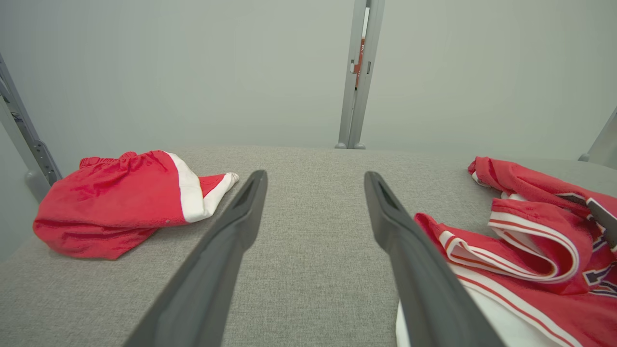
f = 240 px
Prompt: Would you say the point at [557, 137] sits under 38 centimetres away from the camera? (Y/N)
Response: N

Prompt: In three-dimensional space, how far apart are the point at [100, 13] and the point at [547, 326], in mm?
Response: 962 millimetres

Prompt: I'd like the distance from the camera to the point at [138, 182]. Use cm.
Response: 29.3 centimetres

